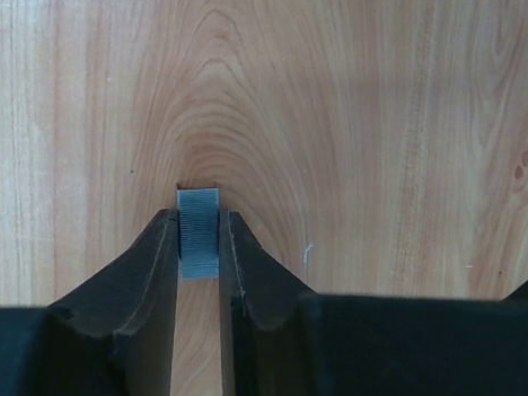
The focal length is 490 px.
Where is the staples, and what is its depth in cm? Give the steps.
Location: (198, 218)
Endpoints: (198, 188), (198, 279)
Size in pixels = 279 - 188 = 91 px
True size ≈ 2.8 cm
Depth = focal length · true size / size in pixels = 490 · 2.8 / 91 = 15.1 cm
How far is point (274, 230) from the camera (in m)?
0.156
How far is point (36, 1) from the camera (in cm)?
13.5
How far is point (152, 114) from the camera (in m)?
0.145
